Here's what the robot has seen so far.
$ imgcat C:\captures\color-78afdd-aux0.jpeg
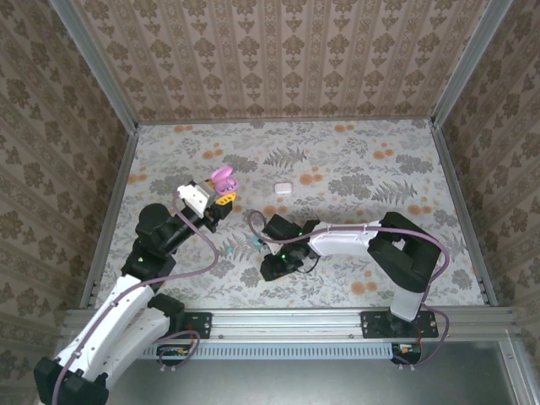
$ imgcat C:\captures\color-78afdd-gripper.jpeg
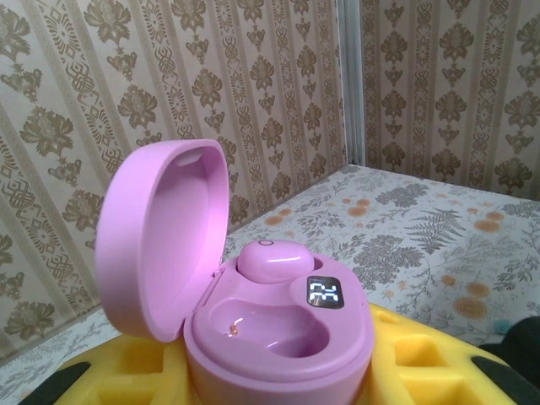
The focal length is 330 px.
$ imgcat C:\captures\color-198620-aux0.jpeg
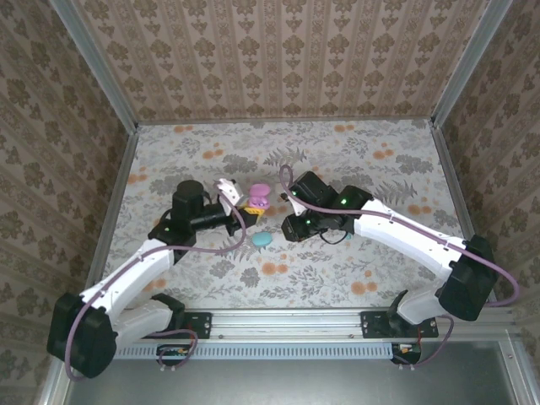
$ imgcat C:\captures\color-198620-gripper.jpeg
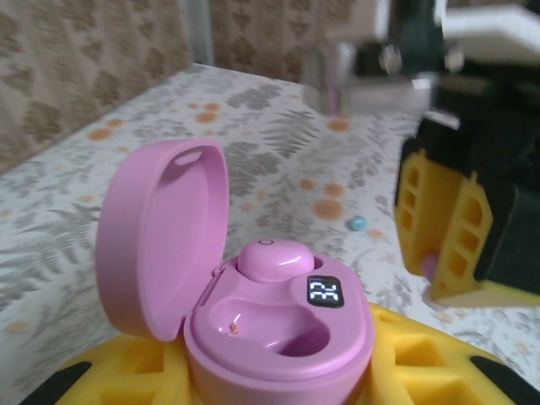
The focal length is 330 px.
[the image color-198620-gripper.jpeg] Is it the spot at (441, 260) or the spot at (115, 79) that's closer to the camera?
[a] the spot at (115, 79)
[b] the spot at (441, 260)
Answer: [b]
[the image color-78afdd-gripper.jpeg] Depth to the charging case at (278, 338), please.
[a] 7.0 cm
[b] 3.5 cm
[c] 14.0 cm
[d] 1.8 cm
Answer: [a]
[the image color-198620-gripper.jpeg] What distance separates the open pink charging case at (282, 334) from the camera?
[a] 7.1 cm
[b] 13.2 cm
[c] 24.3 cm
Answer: [a]
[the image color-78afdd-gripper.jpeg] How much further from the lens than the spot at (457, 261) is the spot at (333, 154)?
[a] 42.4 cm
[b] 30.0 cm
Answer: [a]
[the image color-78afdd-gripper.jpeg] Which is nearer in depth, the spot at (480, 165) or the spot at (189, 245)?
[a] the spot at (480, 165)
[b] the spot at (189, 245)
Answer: [b]
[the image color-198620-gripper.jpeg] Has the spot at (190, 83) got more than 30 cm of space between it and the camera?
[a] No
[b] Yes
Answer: [b]
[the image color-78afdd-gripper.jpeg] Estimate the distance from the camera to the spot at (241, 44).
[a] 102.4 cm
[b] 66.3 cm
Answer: [b]
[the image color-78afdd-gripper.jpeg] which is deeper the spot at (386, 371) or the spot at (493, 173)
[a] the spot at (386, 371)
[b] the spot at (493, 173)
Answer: [b]
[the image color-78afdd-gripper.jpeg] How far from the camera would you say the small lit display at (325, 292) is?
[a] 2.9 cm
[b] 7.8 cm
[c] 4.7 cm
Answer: [b]
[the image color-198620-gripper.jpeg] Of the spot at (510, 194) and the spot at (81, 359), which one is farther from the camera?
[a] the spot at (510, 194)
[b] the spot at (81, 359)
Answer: [a]
